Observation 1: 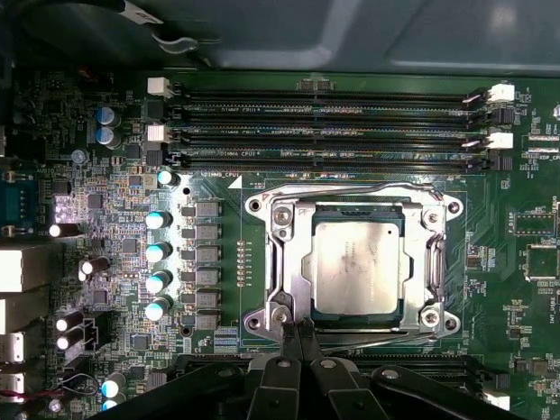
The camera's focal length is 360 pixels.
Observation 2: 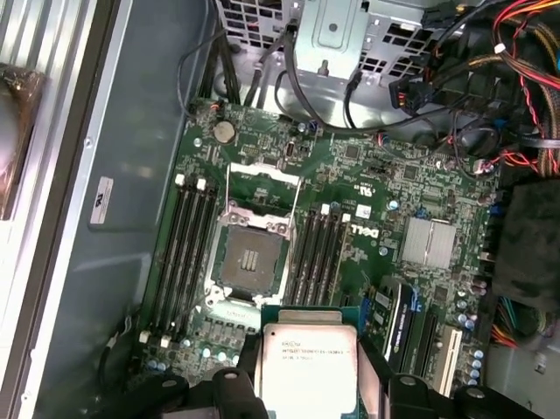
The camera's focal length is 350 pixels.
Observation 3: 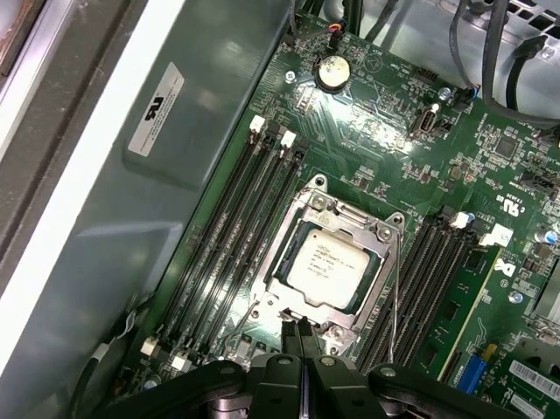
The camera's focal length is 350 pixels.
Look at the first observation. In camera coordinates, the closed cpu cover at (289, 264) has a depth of 0.163 m.
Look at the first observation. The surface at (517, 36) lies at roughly 0.137 m from the camera.
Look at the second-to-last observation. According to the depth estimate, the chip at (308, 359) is 0.149 m from the camera.
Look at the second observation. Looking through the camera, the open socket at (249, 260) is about 0.324 m away.
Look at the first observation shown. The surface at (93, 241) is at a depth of 0.166 m.
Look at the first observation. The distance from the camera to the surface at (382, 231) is 0.161 m.
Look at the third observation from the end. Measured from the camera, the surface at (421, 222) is 0.164 m away.
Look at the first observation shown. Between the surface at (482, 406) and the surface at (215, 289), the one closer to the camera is the surface at (482, 406).
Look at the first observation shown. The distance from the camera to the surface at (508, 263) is 0.171 m.
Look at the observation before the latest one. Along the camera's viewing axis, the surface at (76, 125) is 0.182 m out.
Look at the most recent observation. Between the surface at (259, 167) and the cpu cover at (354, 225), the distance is 0.070 m.
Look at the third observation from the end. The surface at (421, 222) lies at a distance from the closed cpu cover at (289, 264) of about 0.064 m.
